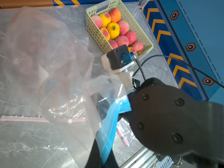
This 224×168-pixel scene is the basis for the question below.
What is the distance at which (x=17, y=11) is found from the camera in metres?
0.336

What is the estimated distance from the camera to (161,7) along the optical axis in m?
0.622

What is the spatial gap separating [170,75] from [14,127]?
781 millimetres

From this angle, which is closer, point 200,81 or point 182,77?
point 200,81

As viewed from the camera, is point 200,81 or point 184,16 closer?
point 184,16

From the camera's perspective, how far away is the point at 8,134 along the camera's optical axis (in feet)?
0.862

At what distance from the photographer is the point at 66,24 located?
410mm

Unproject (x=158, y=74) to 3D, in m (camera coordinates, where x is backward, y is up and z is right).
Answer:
(-0.585, 0.051, 0.270)

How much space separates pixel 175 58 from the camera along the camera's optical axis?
65.2 centimetres

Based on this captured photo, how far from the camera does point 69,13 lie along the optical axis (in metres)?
0.429

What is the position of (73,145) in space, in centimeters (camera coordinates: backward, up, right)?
(-32.8, -20.7, -13.9)

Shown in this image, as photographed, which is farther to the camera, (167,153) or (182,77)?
(182,77)

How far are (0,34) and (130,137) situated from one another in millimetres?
638

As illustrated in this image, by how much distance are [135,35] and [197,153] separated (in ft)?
1.636

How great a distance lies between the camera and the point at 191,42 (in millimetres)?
568

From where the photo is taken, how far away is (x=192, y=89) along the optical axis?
2.090ft

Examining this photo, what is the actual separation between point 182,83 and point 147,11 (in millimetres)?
531
